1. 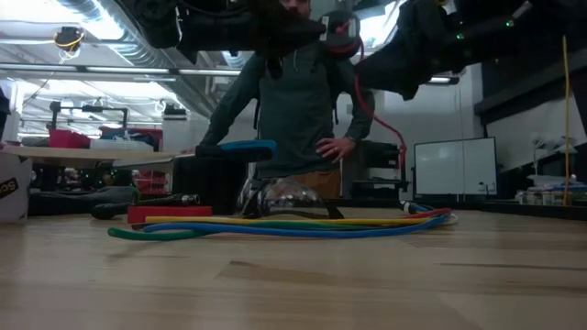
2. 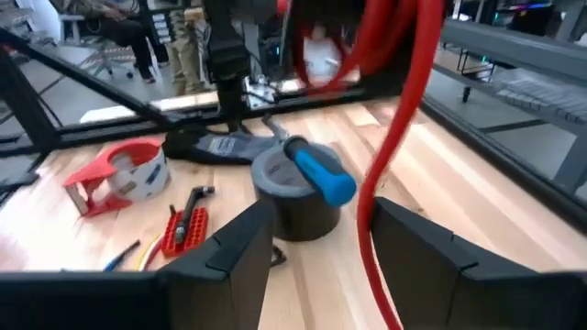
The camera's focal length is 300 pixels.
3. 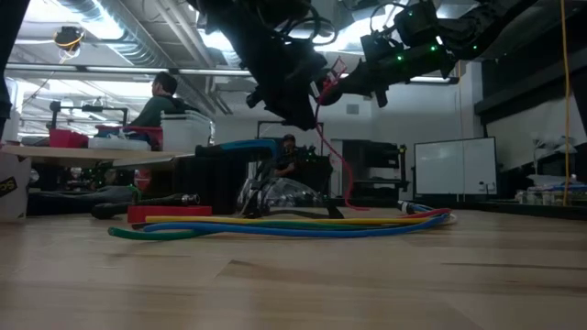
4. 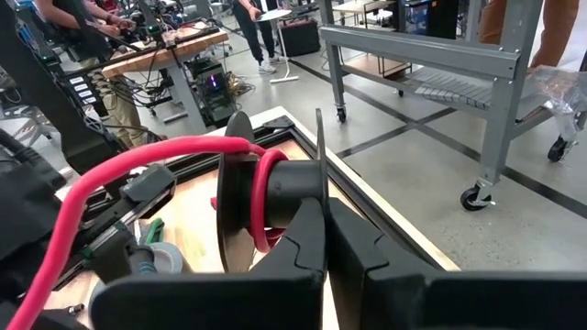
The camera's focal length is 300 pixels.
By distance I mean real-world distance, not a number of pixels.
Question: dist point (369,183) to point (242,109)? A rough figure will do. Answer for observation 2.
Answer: 21 inches

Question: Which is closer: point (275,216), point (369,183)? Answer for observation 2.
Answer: It's point (369,183).

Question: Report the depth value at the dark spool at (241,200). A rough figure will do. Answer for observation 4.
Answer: Around 5 inches.

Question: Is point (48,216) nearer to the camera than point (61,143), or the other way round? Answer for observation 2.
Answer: Point (48,216) is in front.

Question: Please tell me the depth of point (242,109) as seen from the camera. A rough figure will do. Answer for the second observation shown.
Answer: 24 inches, roughly.

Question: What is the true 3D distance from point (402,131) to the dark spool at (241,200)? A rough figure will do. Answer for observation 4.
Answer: I get 81 inches.

